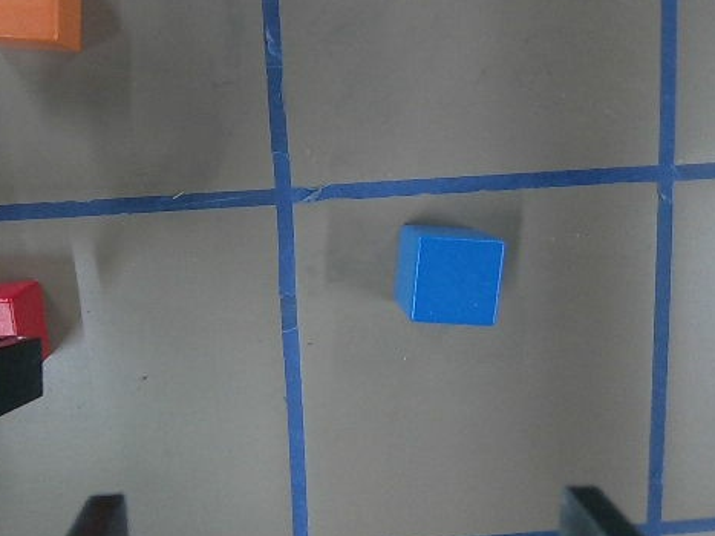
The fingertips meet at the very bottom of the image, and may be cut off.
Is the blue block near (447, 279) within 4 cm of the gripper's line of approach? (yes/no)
no

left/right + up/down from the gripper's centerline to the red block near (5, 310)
left 16.6 cm and up 0.5 cm

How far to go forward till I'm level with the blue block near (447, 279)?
23.3 cm

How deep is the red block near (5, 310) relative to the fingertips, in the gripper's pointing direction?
22.7 cm

